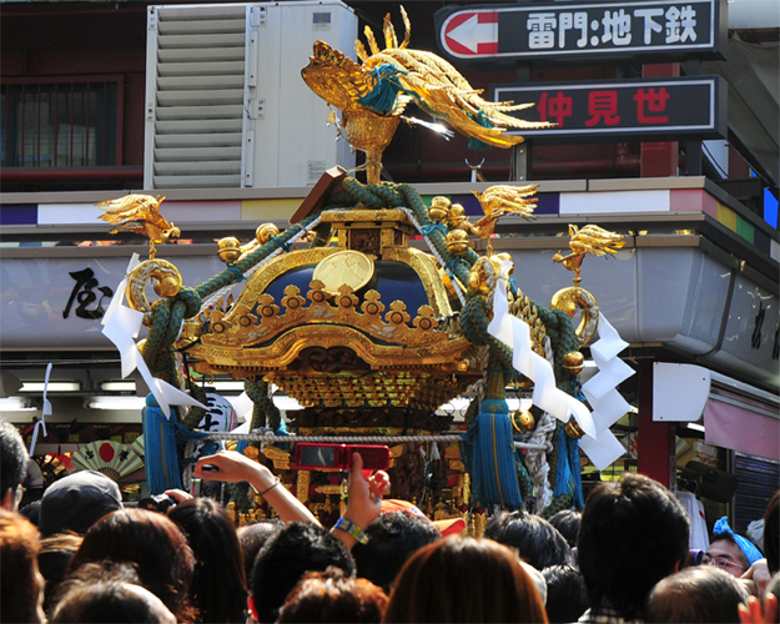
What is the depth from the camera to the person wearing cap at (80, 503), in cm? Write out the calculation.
Opposite edges: (38, 530), (111, 479)
Physical span parallel to the image plane ~ 30.0 cm
Apparent span = sqrt((111 - 38)**2 + (530 - 479)**2) = 89 px
Focal length ~ 2230 px
Distance = focal length * physical span / apparent span = 2230 * 30.0 / 89 = 751.7 cm
